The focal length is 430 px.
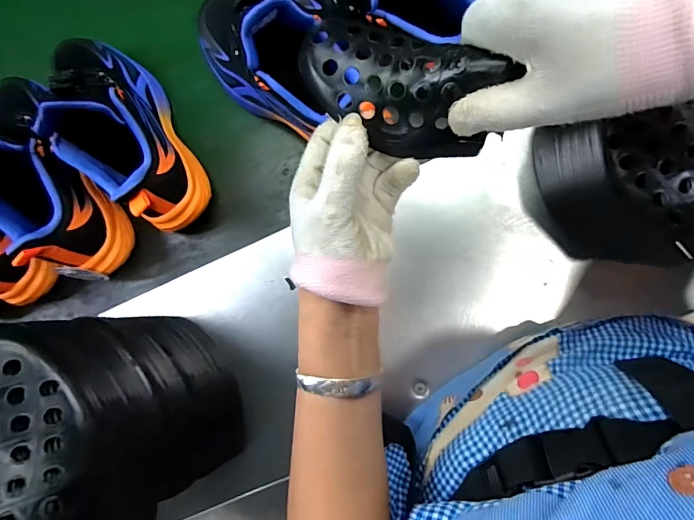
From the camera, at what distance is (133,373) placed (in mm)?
334

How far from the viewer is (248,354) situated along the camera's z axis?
46.5 cm

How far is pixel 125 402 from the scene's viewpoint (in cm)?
31.1

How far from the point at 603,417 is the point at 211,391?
327 mm

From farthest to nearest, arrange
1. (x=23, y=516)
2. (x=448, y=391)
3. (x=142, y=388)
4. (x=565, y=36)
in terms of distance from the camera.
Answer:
1. (x=448, y=391)
2. (x=142, y=388)
3. (x=23, y=516)
4. (x=565, y=36)

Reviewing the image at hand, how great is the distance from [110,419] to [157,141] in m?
0.269

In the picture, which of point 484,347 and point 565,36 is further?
point 484,347

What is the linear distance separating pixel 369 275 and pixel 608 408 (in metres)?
0.177

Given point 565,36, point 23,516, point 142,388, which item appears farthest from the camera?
point 142,388

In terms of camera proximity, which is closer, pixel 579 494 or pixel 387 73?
pixel 579 494

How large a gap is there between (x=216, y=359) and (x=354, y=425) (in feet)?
0.677

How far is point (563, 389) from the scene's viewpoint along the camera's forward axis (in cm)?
29.8

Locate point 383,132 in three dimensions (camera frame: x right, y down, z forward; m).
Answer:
(0.023, -0.079, 0.262)

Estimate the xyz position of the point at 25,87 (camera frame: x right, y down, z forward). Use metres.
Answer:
(-0.359, -0.194, 0.491)

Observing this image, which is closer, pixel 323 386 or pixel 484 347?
pixel 323 386

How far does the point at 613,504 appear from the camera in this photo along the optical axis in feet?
0.592

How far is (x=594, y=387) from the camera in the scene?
0.937 ft

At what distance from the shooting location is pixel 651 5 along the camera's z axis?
160 millimetres

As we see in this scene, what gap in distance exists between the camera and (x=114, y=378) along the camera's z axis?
1.035 feet

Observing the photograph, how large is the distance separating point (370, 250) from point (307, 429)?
130mm

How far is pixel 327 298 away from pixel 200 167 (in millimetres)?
296

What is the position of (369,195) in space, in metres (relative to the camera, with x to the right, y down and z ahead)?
(0.016, -0.045, 0.294)

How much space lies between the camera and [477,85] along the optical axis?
0.734 ft
